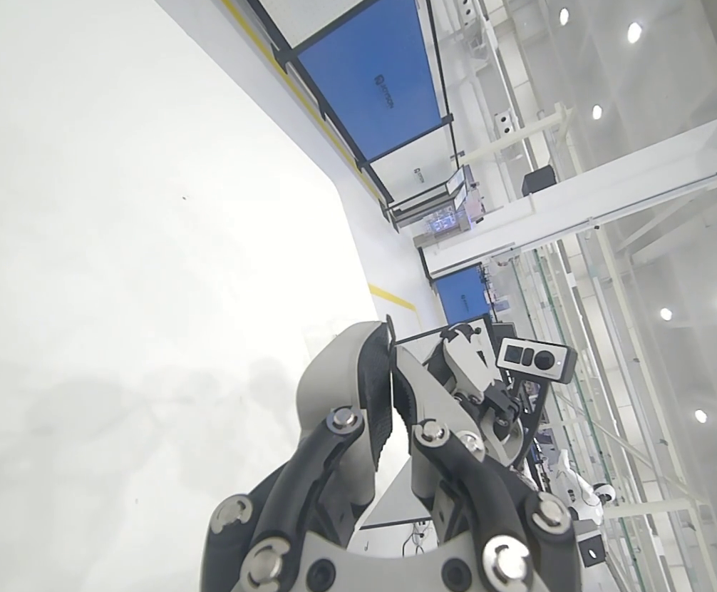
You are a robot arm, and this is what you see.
Operator: How far off is the surface at (362,131) from the surface at (601,409)? Report lengths in cm. Write numbers in words.
Robot: Four hundred ninety-four centimetres.
Operator: How far off is the surface at (447,235) from the surface at (708,313)? Report lengths in cm. Write numbers in words.
Robot: Two hundred eighty-nine centimetres.
Operator: How far off is the surface at (188,435) from the surface at (158,469)? Report lengths in cm. Write numbers in words.
Robot: Three centimetres.
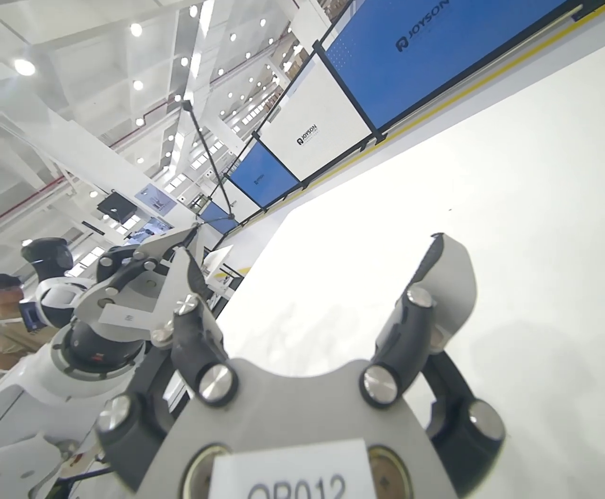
Operator: How far off is the surface at (480,295) from the surface at (529,469)? Report lengths in cm. Write numbers in words.
Robot: Eleven centimetres.
Operator: How far off is the surface at (417,133) from the surface at (539,376)? Report lengths in cm. Write numbers in words.
Robot: One hundred eighty-seven centimetres.
Operator: How far off is the surface at (348,270) from the surface at (469,347)? Report lengths in cm. Write numbers in words.
Robot: Eighteen centimetres.
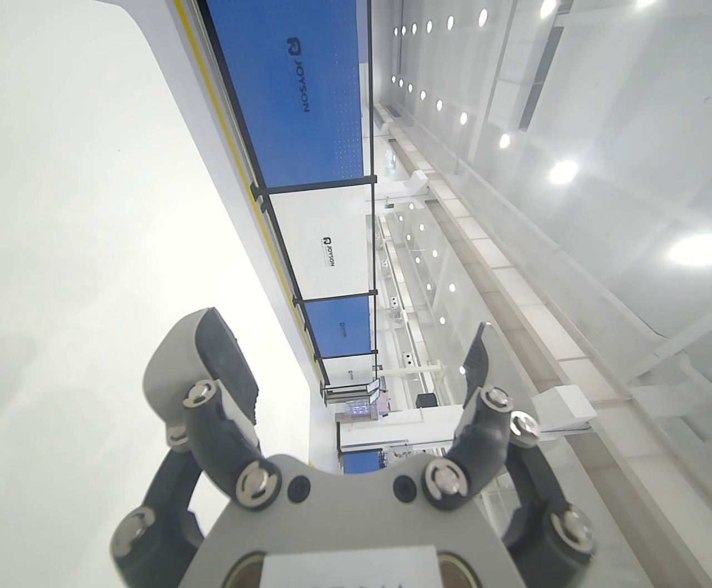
Operator: How far off is the surface at (517,254) from the surface at (578,126)? Report lengths in cm. Write numbers in words.
Robot: One hundred seventy-eight centimetres.
Operator: How far off is the surface at (341,254) from the surface at (248,339)? Report lengths in cm. Write numbers in words.
Robot: One hundred ninety-eight centimetres.
Operator: How far off is the surface at (320,430) from the surface at (527,119)? Report lengths in cm. Write numbers in words.
Robot: Five hundred fifteen centimetres.
